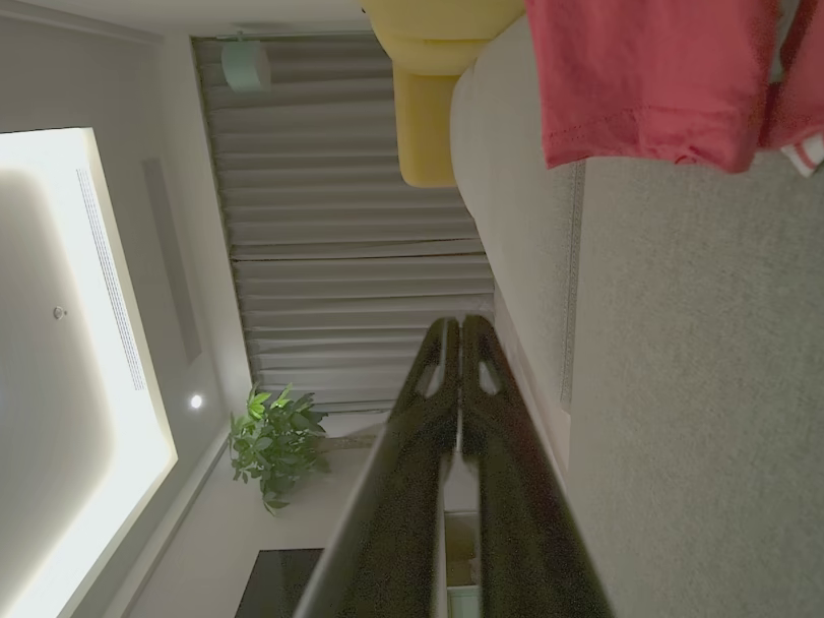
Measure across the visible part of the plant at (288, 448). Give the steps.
Physical span ≈ 58.3 cm
Opposite edges: (231, 457), (320, 444)
Span in pixels = sqrt((320 - 231)^2 + (457 - 444)^2) = 90 px
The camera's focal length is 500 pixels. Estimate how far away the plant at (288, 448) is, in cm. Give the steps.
Depth = focal length * physical span / span in pixels = 500 * 58.3 / 90 = 323.9 cm
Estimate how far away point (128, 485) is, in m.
3.017
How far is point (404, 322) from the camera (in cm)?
406.0
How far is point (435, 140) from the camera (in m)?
2.731
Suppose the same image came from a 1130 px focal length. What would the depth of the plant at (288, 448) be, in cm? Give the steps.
Depth = focal length * physical span / span in pixels = 1130 * 58.3 / 90 = 732.0 cm
